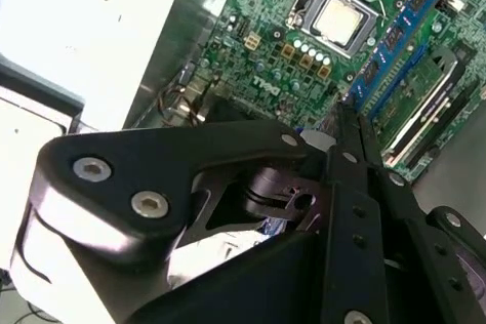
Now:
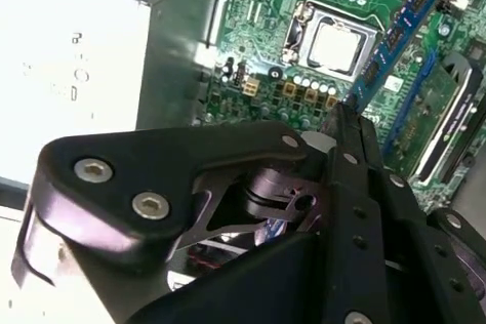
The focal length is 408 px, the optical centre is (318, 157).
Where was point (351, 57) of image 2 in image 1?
[350, 34]
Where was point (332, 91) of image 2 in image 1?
[326, 62]
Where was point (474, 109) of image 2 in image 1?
[448, 104]
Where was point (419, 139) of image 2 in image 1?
[398, 118]
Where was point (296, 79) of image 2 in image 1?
[296, 43]
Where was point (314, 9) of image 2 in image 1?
out of view
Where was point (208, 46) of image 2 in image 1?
out of view
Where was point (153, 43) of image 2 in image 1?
out of view
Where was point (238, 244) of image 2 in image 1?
hidden
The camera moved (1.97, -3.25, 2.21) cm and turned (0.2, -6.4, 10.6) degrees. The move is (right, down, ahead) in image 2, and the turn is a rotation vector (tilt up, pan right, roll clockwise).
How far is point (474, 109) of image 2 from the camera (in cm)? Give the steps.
Match in image 1: (448, 104)
Lens distortion: small
With the camera's turn undone = (448, 104) rotated by (-0.2, 6.4, -10.6) degrees = (487, 75)
Shift in y = 75 - 109 = -34 px
Pixels from centre = 75 - 157 = -82 px
Depth = (focal length × move down - pixels from centre × move ahead) / shift = (408 × (-3.25) - (-82) × 2.21) / (-34) = (-1326 - (-181.22)) / (-34) = -1144.78 / (-34) = 33.7 cm
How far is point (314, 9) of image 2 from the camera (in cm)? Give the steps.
Match in image 1: out of view, so can't triangulate
Depth by eye ≈ 30.2 cm
